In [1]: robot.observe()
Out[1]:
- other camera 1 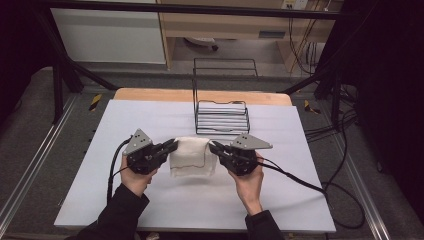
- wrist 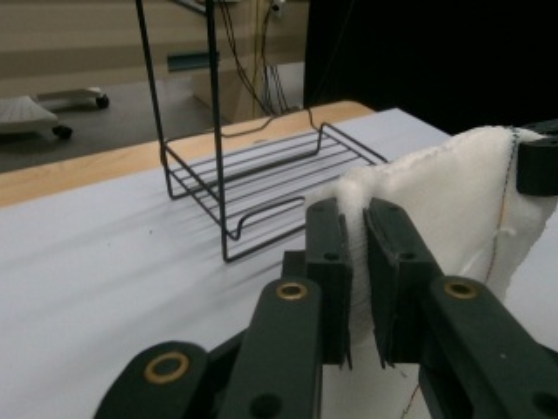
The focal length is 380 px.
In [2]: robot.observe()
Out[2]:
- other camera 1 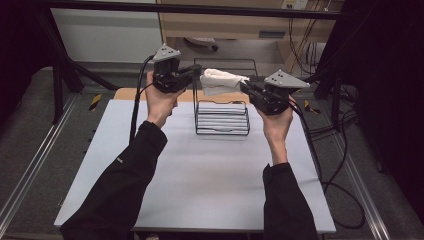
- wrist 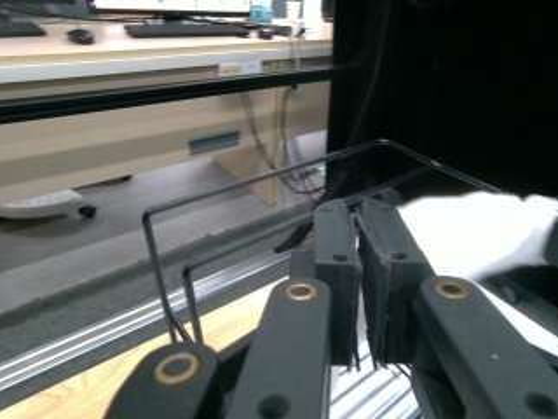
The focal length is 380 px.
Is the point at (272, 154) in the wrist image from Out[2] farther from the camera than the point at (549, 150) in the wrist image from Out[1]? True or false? True.
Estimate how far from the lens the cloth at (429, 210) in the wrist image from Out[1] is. 12.7 centimeters.
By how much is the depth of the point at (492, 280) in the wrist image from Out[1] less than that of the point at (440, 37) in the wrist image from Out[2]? 111.4 centimeters.
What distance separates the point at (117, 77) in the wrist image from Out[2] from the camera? 118.7 centimeters.
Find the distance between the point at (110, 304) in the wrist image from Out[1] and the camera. 28.5 centimeters.
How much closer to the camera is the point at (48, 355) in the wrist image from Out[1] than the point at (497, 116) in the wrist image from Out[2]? 90.8 centimeters.
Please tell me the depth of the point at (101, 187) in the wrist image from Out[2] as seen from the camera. 192.6 centimeters.
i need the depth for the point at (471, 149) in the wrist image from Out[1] 13.5 centimeters.
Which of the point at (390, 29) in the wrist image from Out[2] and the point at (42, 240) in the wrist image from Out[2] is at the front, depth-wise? The point at (390, 29) in the wrist image from Out[2].
